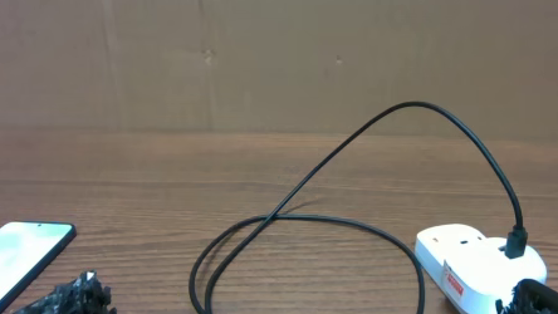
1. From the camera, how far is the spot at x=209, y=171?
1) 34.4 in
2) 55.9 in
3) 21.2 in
3
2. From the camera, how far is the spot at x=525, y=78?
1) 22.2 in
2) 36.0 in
1
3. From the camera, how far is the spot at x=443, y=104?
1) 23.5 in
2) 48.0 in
1
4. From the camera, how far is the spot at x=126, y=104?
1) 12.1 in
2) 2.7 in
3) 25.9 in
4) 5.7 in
3
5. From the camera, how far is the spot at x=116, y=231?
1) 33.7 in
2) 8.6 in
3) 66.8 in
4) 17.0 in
4
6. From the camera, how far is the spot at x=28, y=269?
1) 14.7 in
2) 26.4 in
1
